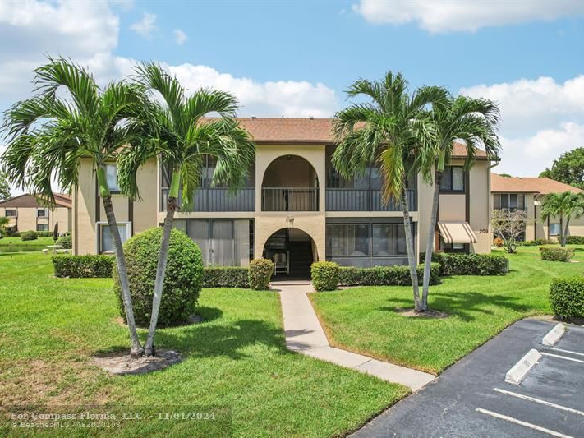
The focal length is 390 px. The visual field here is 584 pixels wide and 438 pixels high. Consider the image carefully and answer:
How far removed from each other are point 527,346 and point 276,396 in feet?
23.4

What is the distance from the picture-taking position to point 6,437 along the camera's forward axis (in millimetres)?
5220

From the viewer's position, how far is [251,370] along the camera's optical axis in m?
7.75

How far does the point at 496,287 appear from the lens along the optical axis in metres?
17.5

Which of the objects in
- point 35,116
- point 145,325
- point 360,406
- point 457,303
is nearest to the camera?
point 360,406

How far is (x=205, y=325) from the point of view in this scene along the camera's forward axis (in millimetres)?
10936

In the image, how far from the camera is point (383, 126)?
1201cm

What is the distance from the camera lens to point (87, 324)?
10468 millimetres

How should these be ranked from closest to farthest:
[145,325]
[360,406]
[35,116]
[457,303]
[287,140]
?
1. [360,406]
2. [35,116]
3. [145,325]
4. [457,303]
5. [287,140]

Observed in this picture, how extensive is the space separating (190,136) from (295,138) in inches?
451

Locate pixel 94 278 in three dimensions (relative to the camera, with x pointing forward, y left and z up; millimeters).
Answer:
(18677, 9425, -2866)

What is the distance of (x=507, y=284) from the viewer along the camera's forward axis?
59.6 feet

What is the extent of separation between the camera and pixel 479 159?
22.2 metres

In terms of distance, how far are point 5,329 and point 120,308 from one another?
252 centimetres

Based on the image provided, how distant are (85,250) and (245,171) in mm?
15131

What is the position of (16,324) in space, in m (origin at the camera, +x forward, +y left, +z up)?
(9.83, 6.94, -2.64)

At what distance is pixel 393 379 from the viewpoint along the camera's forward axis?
24.9ft

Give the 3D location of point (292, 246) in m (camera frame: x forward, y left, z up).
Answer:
(23.88, 0.00, -1.66)

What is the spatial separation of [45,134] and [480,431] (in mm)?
8990

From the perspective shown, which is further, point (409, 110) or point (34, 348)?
point (409, 110)

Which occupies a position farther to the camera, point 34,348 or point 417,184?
point 417,184

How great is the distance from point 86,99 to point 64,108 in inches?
18.0
